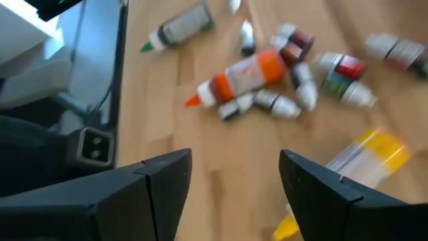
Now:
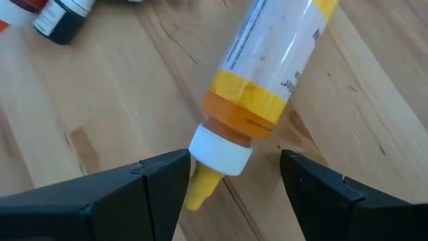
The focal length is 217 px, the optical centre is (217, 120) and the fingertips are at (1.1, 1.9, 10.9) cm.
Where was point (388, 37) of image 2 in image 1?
out of view
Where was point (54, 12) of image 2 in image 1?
[232, 109]
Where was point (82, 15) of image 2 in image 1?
[242, 113]
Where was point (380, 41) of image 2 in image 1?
out of view
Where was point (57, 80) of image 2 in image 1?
[212, 139]
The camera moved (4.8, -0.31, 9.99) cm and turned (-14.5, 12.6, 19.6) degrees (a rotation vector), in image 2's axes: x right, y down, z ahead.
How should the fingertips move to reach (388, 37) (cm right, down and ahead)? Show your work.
In image 1: out of view, so can't triangulate
Depth ≈ 10.2 cm
Right of the camera ≈ 8.2 cm
Down from the camera ≈ -4.0 cm
Offset = (right, down, depth) − fingertips = (8.2, -4.0, 10.2) − (1.1, 1.9, 10.9) = (7.1, -5.9, -0.7) cm
Between the fingers? no
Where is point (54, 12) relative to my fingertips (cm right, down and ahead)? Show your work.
In image 1: (232, 109)
Lens distortion: small
Corrected for the turn = (232, 109) rotated by (14.5, -12.6, -19.6) degrees = (170, 56)
Shift in x = 170 − 54 = 116 px
Pixels from centre = 170 − 217 = -47 px
Depth = (focal length × move right − pixels from centre × move ahead) / shift = (217 × 4.8 − (-47) × 9.99) / 116 = (1041.6 − (-469.53)) / 116 = 1511.13 / 116 = 13.0 cm
Right of the camera ≈ -10.0 cm
Down from the camera ≈ -6.6 cm
Offset = (right, down, depth) − fingertips = (-10.0, -6.6, 13.0) − (1.1, 1.9, 10.9) = (-11.1, -8.5, 2.1) cm
Between the fingers? no
